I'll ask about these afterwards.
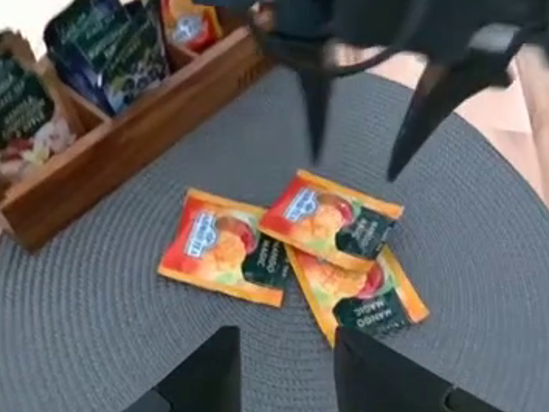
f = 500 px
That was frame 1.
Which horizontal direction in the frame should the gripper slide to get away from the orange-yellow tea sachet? right
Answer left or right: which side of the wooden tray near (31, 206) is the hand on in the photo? right
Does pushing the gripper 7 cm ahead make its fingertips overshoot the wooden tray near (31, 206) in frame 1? no
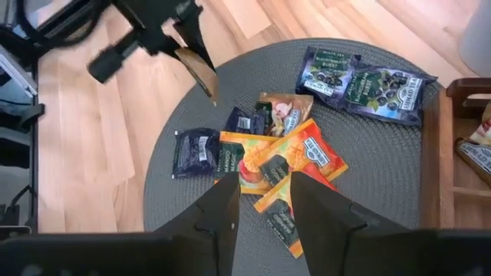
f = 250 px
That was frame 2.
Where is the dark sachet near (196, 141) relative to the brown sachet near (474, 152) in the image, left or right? left
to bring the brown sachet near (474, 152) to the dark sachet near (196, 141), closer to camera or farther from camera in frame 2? farther
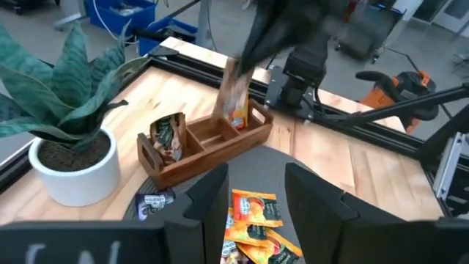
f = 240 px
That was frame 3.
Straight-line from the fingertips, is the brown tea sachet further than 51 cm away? no
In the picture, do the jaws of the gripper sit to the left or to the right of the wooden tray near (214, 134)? right
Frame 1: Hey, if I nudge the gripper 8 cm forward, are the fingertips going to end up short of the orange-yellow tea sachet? yes
